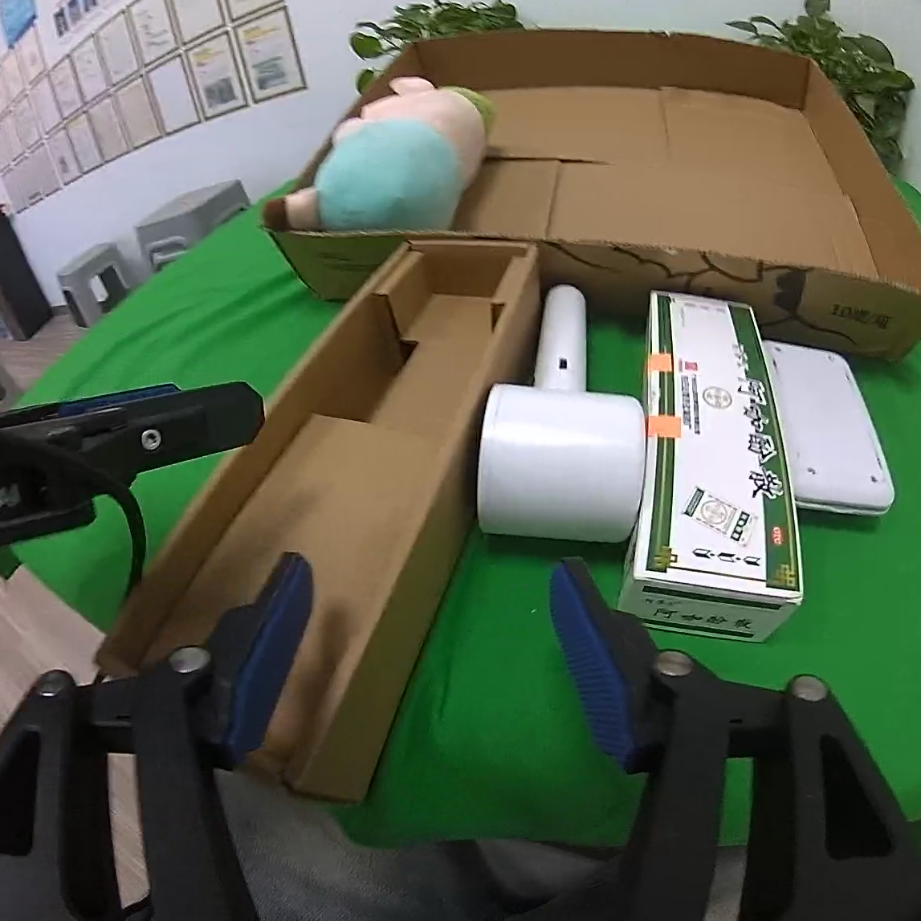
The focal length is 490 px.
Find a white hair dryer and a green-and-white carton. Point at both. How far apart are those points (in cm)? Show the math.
White hair dryer: at (561, 451), depth ≈ 16.1 cm
Green-and-white carton: at (713, 560), depth ≈ 13.2 cm
Gap in the image plane ≈ 5.6 cm
Depth gap = 16.1 - 13.2 = 2.9 cm
Distance = sqrt(gap in the image plane^2 + depth gap^2) = sqrt(5.6^2 + 2.9^2) = 6.3 cm
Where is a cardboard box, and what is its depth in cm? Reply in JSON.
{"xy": [659, 161], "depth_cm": 32.6}
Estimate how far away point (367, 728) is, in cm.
11.8
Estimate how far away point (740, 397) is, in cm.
17.5
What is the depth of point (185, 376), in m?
0.331
